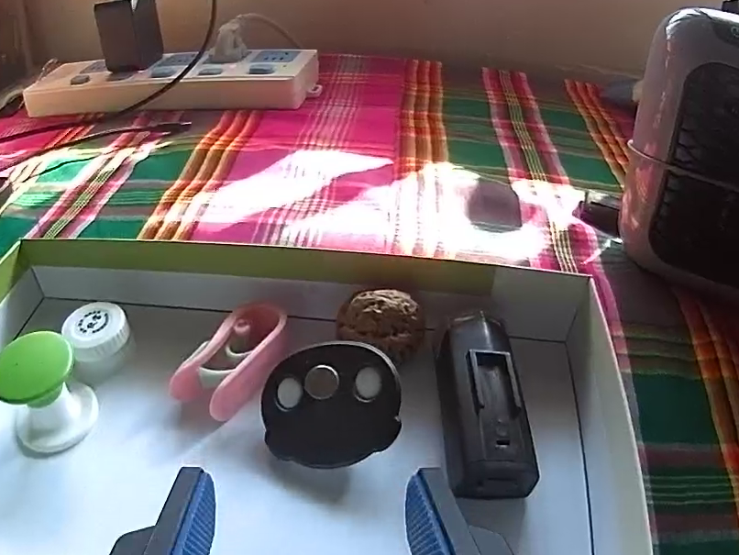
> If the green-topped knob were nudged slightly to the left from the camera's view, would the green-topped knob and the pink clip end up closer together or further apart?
further apart
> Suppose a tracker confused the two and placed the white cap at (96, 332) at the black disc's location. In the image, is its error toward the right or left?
right
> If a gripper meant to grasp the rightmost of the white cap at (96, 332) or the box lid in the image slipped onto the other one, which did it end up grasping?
the white cap
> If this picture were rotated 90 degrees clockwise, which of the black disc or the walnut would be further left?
the black disc
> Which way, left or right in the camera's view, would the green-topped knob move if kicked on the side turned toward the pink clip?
left
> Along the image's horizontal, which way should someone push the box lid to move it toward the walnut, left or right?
left
